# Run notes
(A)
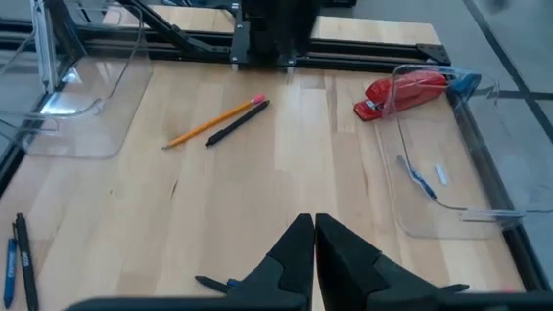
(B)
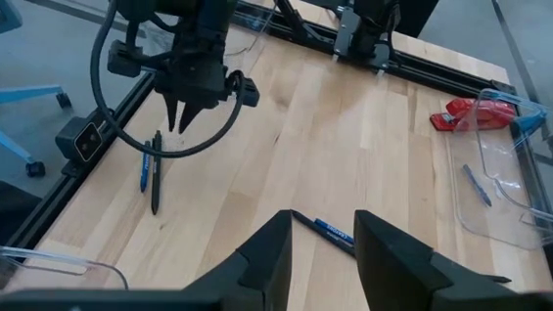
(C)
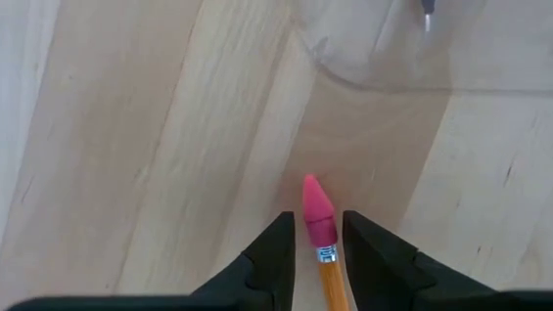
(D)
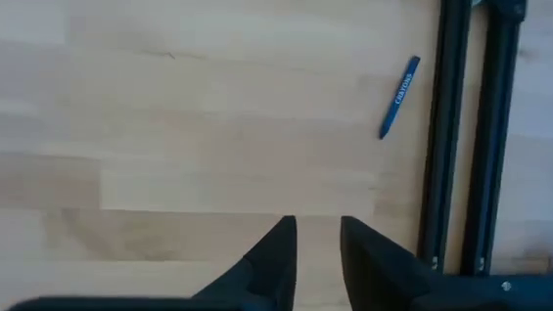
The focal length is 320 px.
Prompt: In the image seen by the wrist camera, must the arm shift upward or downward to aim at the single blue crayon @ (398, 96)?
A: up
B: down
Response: A

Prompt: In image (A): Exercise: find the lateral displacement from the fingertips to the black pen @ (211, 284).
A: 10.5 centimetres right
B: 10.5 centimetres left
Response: B

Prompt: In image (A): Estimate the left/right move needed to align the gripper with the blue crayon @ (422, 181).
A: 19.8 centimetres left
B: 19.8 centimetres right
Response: B

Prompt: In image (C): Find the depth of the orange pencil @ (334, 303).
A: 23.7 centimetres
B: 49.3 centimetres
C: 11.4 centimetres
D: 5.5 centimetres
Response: C

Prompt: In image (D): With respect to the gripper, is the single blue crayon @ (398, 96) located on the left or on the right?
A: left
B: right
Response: B

